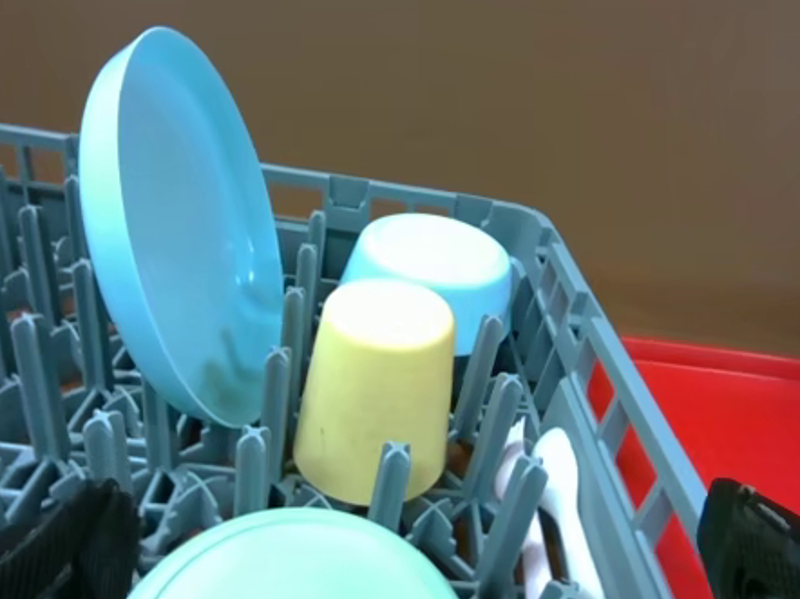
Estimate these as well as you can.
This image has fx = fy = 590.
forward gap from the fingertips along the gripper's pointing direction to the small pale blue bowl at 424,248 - 10.3 inches
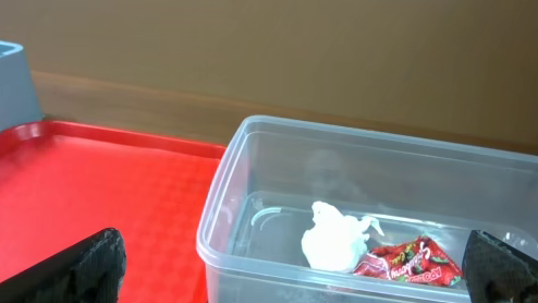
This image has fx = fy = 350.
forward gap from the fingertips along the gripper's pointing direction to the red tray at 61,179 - 9.4 inches
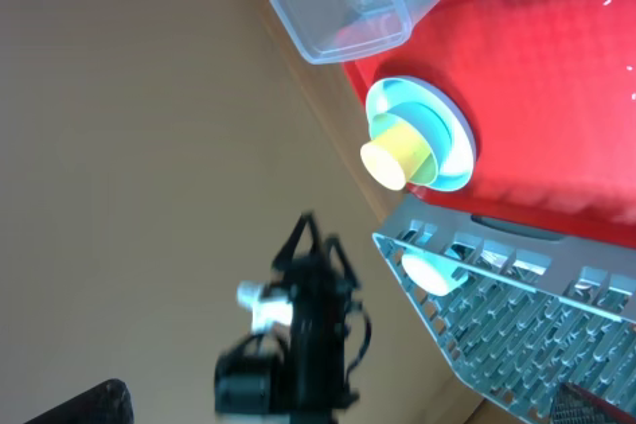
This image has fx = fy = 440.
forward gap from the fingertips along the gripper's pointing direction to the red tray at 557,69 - 14.1 inches
